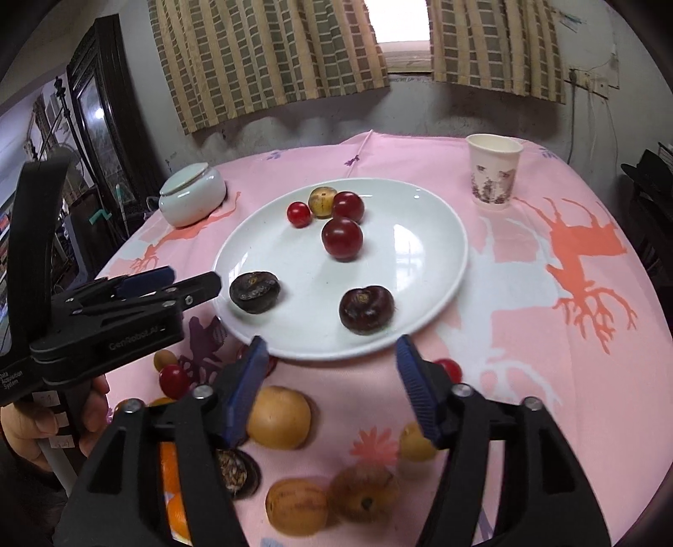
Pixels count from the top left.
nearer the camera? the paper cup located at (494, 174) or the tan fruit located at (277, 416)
The tan fruit
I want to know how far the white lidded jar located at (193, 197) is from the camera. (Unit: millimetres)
Roughly 388 millimetres
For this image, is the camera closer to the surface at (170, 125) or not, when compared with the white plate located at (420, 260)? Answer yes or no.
No
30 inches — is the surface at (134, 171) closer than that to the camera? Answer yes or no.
No
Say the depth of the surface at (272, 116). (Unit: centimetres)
Roughly 89.8 centimetres
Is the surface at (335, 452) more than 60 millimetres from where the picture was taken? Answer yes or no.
Yes
